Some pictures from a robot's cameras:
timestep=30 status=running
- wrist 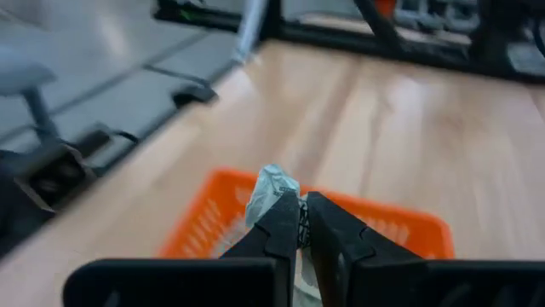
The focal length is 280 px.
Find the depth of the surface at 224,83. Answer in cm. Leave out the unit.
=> 40.1
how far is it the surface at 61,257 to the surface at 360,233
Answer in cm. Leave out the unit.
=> 23.2
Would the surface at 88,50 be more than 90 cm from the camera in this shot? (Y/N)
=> Y
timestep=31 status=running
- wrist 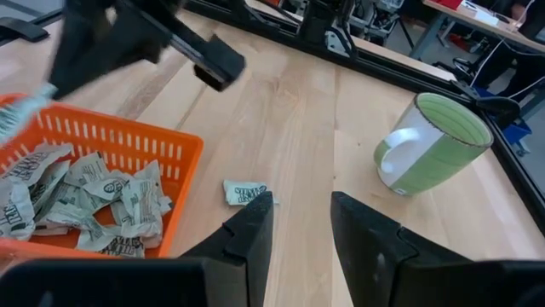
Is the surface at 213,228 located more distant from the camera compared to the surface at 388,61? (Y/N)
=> N
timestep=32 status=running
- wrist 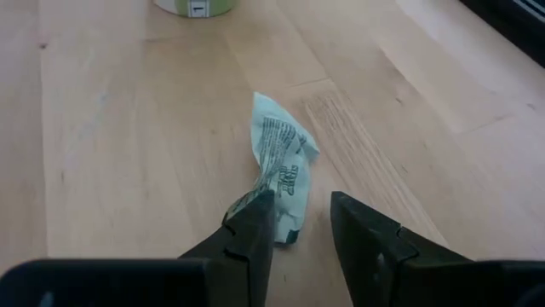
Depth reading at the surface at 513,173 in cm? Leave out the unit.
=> 12.1
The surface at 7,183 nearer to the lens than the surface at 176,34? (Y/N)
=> Y
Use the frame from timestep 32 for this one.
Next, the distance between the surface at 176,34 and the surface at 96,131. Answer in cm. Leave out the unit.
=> 5.9
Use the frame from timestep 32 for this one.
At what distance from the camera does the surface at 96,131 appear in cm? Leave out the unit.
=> 9.9
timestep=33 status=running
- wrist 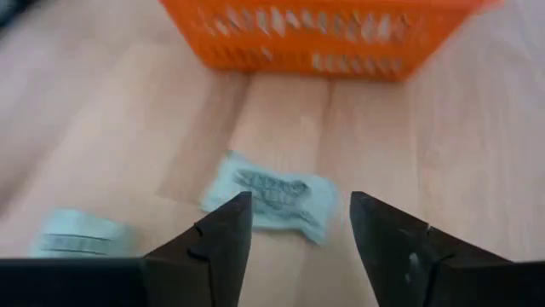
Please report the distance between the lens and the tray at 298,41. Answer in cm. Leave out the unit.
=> 14.2
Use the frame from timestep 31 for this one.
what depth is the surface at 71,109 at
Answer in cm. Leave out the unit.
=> 21.5
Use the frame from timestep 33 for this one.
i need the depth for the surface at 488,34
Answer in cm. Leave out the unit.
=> 18.4
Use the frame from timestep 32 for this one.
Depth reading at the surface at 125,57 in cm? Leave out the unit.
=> 11.5
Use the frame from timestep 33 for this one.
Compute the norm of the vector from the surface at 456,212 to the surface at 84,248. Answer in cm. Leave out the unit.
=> 16.7
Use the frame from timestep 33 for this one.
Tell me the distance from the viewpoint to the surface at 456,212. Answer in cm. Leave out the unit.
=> 12.6
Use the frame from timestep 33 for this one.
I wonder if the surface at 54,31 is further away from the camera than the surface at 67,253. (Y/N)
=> Y
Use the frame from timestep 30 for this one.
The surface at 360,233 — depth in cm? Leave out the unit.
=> 7.0
